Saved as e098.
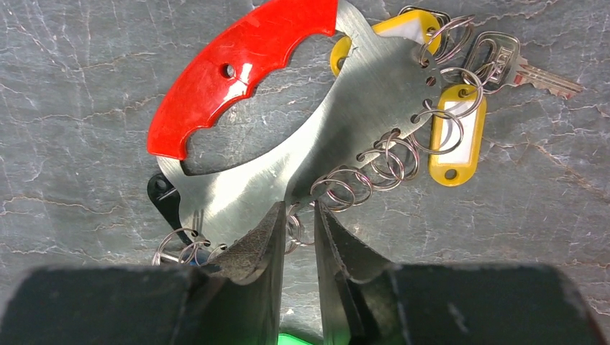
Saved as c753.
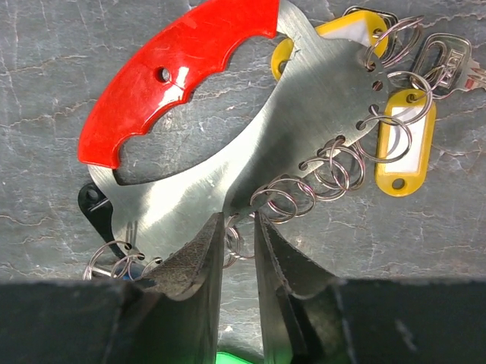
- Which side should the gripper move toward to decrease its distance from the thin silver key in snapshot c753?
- Right.
